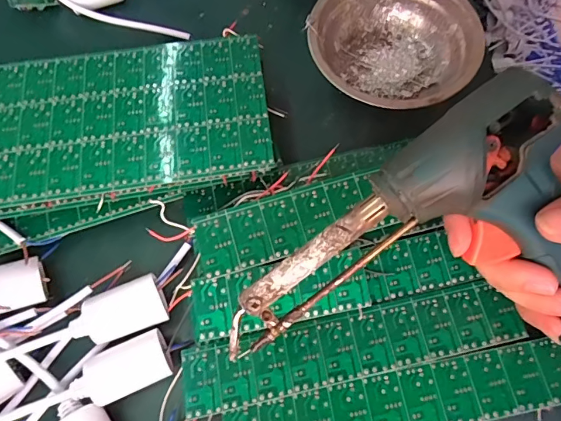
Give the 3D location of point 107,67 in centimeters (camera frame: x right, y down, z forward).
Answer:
(-12.0, -10.2, 32.2)

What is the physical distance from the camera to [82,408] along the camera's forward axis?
258 mm

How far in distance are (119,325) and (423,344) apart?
0.183 m

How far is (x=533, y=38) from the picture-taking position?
816 mm

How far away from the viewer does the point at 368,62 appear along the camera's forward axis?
357 mm

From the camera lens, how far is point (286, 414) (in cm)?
25.2

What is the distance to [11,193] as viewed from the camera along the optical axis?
0.292m

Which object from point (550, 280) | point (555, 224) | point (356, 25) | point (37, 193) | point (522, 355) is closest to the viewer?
point (555, 224)

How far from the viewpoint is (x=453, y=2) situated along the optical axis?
13.04 inches

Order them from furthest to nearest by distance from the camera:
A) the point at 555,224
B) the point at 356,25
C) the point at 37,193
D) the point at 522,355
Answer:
the point at 356,25 → the point at 37,193 → the point at 522,355 → the point at 555,224

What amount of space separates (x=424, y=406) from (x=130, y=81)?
11.14 inches

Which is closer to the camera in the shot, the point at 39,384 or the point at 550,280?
the point at 550,280

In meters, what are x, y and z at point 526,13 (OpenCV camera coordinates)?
(0.452, -0.360, 0.757)

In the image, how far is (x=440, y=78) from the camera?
34.1 centimetres

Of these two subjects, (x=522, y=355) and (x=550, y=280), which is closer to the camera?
(x=550, y=280)

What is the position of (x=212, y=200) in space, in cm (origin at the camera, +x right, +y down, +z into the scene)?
(-4.6, -0.7, 30.8)

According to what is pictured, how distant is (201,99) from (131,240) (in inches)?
4.29

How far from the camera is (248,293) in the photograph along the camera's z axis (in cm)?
21.4

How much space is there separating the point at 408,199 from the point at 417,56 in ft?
0.690

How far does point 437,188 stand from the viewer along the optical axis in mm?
193

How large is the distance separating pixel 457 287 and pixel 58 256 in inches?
10.63

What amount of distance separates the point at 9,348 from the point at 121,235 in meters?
0.090
